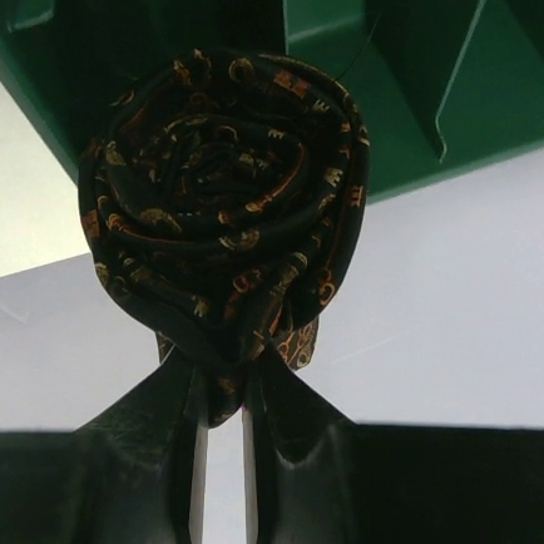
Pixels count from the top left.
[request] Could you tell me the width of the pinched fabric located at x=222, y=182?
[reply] 2.9 inches
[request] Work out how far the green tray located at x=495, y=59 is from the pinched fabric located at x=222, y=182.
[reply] 5.7 inches
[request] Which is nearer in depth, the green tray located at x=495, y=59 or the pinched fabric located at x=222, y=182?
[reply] the pinched fabric
